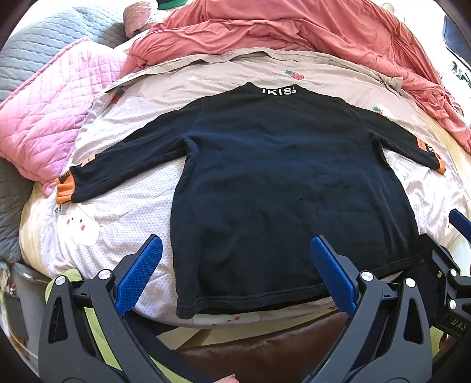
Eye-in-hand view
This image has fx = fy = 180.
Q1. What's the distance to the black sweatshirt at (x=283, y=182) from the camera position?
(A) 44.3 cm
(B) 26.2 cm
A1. B

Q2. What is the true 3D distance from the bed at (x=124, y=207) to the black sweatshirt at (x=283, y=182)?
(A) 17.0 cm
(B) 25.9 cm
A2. B

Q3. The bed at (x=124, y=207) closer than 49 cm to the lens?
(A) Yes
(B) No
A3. A

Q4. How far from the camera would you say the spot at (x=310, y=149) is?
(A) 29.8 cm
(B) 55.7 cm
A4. A

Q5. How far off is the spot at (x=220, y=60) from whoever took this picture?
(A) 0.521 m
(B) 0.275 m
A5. A

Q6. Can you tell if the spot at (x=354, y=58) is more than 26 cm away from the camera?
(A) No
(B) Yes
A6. B

